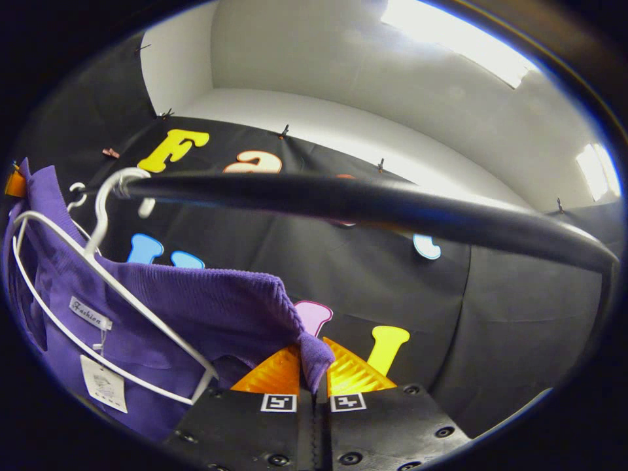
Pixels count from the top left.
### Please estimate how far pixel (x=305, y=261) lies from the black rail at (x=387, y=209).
Approximately 59.6 cm.

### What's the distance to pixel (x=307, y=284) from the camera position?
Around 61.4 cm.

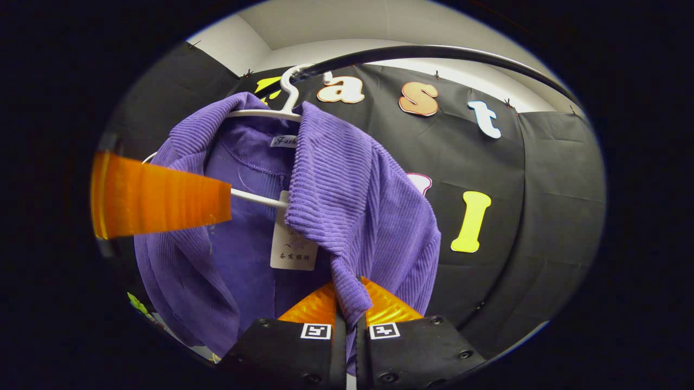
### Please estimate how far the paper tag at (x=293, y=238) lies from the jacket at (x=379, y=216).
Approximately 8.5 cm.

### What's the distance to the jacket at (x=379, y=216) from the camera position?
Around 15.1 cm.

